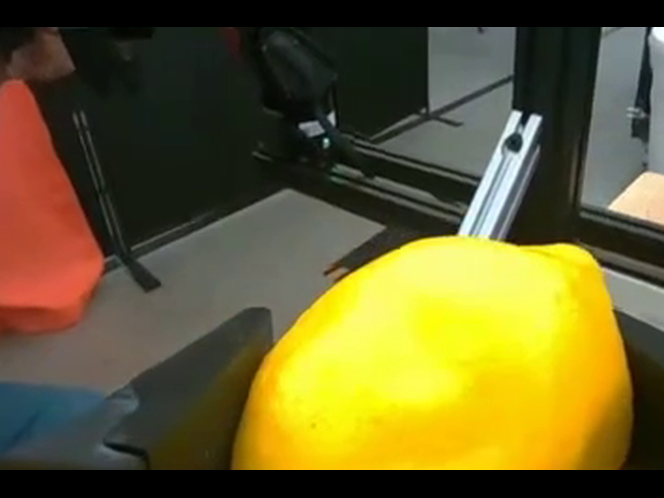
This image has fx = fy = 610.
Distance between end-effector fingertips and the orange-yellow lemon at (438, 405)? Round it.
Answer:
4 cm
